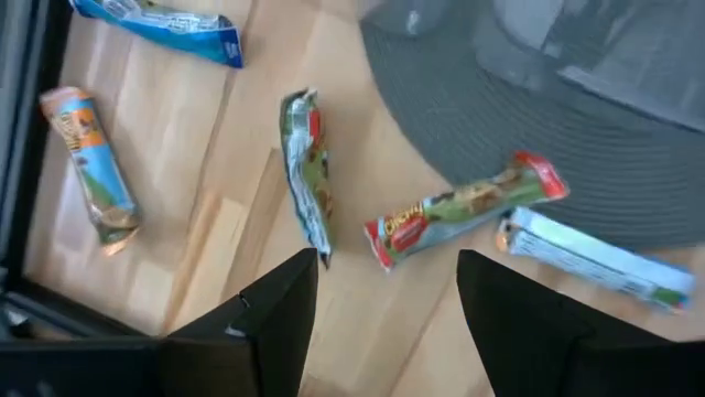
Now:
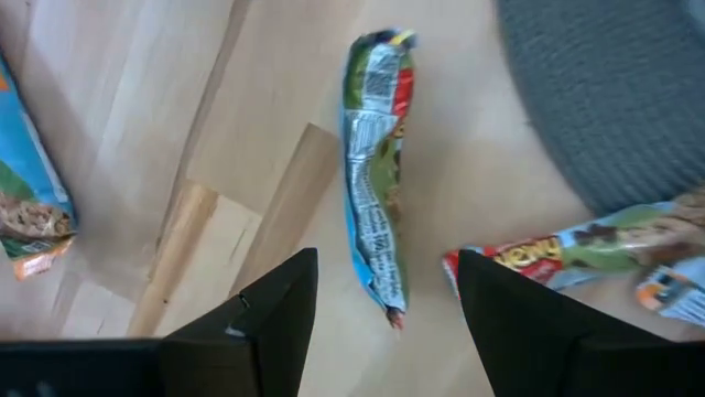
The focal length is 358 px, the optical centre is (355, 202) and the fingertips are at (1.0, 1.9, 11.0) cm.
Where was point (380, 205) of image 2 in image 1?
[310, 190]
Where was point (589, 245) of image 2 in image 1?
[439, 203]
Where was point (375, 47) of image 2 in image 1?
[294, 100]
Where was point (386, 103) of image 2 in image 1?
[306, 130]
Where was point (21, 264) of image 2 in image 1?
[107, 248]
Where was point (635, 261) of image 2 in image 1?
[467, 211]
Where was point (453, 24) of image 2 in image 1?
[348, 80]
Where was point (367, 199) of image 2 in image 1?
[301, 187]
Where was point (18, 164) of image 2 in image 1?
[108, 185]
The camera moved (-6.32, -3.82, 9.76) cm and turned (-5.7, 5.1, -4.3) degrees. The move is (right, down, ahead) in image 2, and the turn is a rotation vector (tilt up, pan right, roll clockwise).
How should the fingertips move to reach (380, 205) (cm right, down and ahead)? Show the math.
In image 1: (310, 190)
Lens distortion: small
With the camera's turn undone = (310, 190) rotated by (5.7, -5.1, 4.3) degrees = (279, 149)
Disparity in x = 279 - 380 = -101 px
Pixels from centre = 279 - 355 = -76 px
Depth = (focal length * move right - pixels from centre * move ahead) / disparity = (358 * (-6.32) - (-76) * 9.76) / (-101) = (-2262.56 - (-741.76)) / (-101) = -1520.8 / (-101) = 15.1 cm
Right of the camera = (x - centre x) * depth / focal length = (380 - 355) * 15.1 / 358 = 1.1 cm
Down from the camera = (y - centre y) * depth / focal length = (205 - 202) * 15.1 / 358 = 0.1 cm
From the fingertips = (right, down, depth) - fingertips = (1.1, 0.1, 15.1) - (1.0, 1.9, 11.0) = (0.1, -1.8, 4.1) cm
If I closed now, would that point be between the fingertips? no
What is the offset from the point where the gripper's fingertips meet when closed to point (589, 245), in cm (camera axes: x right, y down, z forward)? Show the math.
In image 1: (439, 203)
Lens distortion: small
With the camera's turn undone = (439, 203) rotated by (5.7, -5.1, 4.3) degrees = (407, 173)
Disparity in x = 407 - 589 = -182 px
Pixels from centre = 407 - 355 = 52 px
Depth = (focal length * move right - pixels from centre * move ahead) / disparity = (358 * (-6.32) - 52 * 9.76) / (-182) = (-2262.56 - 507.52) / (-182) = -2770.08 / (-182) = 15.2 cm
Right of the camera ≈ 10.1 cm
Down from the camera ≈ 1.8 cm
From the fingertips = (right, down, depth) - fingertips = (10.1, 1.8, 15.2) - (1.0, 1.9, 11.0) = (9.1, -0.1, 4.2) cm
If I closed now, would that point be between the fingertips? no
